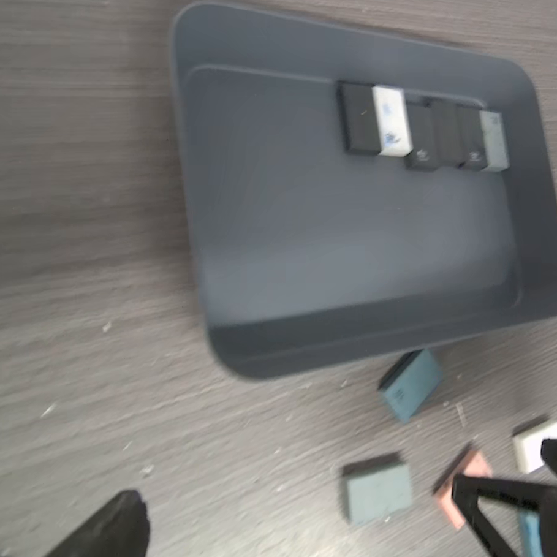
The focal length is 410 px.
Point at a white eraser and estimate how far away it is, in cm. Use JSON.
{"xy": [388, 97], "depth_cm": 29.8}
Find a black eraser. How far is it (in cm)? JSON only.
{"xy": [421, 158], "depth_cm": 30.3}
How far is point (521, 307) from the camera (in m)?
0.33
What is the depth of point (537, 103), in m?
0.32
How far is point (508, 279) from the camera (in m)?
0.34
